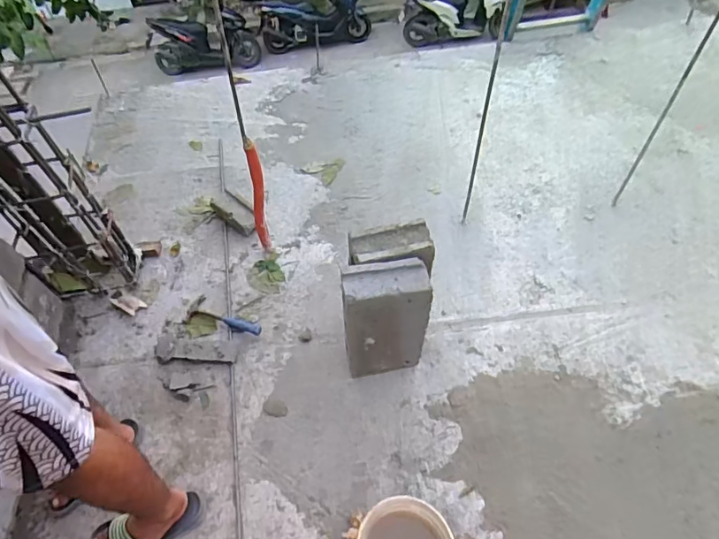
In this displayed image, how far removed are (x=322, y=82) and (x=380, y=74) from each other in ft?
0.91

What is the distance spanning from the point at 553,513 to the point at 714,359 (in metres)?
0.66

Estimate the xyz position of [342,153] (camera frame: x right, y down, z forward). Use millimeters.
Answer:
(-72, -470, 2015)

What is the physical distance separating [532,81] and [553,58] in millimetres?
230

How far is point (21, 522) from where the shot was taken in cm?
119.8

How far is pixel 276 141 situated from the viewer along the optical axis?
2.06 metres

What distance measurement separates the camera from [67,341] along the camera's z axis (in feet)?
4.99

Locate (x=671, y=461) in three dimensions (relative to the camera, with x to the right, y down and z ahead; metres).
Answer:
(0.766, 0.475, 1.290)

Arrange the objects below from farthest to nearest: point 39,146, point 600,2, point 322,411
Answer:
point 600,2
point 322,411
point 39,146

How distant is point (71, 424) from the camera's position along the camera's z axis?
773 millimetres

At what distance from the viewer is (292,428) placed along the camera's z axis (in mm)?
1369

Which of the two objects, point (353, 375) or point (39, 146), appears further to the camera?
point (353, 375)

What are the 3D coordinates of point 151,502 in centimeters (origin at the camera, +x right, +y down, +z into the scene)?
(-44.1, 49.3, 102.4)

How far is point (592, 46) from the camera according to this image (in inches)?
97.63

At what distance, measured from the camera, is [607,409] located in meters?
1.37

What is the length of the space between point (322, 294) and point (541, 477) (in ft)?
2.63

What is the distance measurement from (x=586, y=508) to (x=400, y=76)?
6.196ft

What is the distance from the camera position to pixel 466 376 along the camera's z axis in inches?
56.50

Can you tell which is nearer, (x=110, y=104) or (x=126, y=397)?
(x=126, y=397)

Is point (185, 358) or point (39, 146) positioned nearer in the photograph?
point (39, 146)

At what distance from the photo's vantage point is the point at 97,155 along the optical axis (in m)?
2.08

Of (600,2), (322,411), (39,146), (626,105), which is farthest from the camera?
(600,2)

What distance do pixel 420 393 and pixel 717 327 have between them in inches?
35.17
